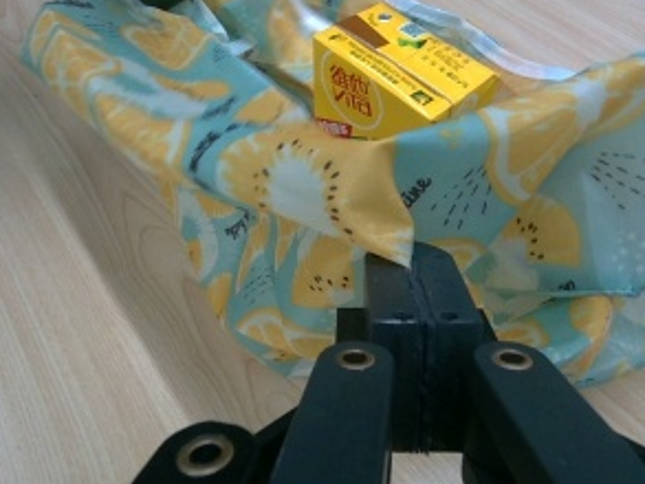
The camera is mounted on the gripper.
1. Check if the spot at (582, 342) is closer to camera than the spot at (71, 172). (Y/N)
Y.
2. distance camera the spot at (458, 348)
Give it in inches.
3.1 in.
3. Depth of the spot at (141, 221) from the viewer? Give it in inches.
10.7 in.
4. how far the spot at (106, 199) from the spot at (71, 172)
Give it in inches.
1.3 in.
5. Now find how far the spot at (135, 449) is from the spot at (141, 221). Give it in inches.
4.8 in.
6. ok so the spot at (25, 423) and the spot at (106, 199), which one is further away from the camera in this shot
The spot at (106, 199).
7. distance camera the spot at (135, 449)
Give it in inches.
7.9 in.
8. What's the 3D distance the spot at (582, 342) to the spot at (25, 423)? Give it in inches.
8.7 in.
